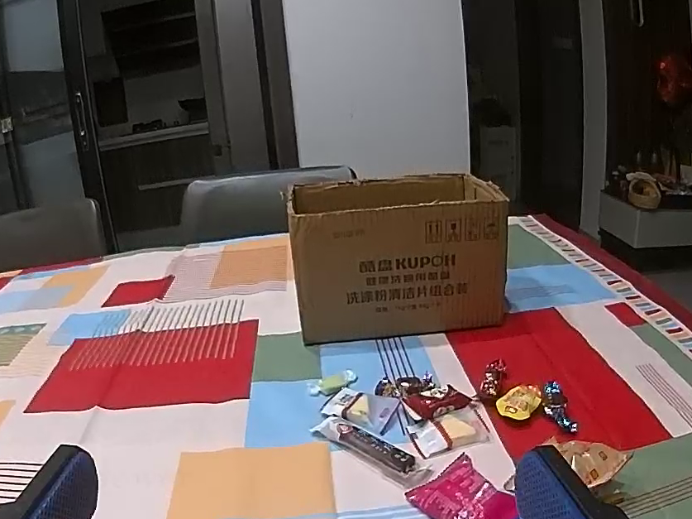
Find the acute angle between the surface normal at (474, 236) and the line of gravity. 89°
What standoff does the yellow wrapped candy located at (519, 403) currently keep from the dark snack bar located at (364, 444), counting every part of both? 10.0 centimetres
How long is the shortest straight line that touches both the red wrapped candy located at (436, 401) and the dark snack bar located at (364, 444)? 5.0 centimetres
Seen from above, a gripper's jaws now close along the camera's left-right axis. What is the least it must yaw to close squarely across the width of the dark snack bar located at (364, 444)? 49°
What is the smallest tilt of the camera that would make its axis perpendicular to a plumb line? 20°
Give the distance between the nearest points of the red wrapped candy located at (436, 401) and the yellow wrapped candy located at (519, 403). 2.4 centimetres
